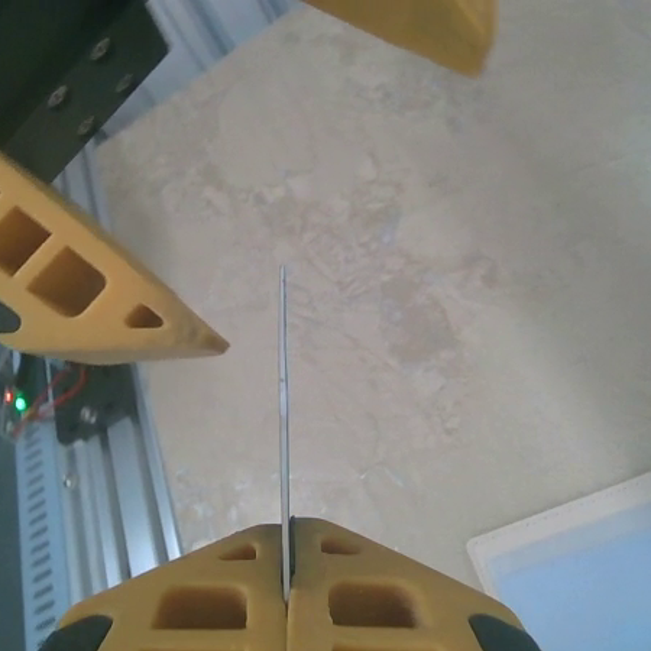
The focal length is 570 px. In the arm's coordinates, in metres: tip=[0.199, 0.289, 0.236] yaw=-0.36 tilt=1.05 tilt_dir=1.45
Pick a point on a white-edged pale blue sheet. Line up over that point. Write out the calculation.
White-edged pale blue sheet: pixel (624, 579)
Going straight down, the gripper lands at: (474, 632)
Offset right in the image ≈ 0.069 m
Offset up in the image ≈ 0.020 m
Image right, in the arm's axes = (cos(yaw), sin(yaw)) = (cos(-0.36), sin(-0.36)) = (0.936, -0.352)
Image up, in the arm's axes = (-sin(yaw), cos(yaw)) = (0.352, 0.936)
Move = offset right × image right + offset up × image up = 0.069 × (0.936, -0.352) + 0.020 × (0.352, 0.936) = (0.072, -0.006) m
Target = tip + move = (0.199, 0.289) + (0.072, -0.006) = (0.271, 0.283) m
Length of the move = √(0.072² + (-0.006)²) = 0.072 m
Lined up before moving (within 0.02 m)? 0.072 ≥ 0.02, so no
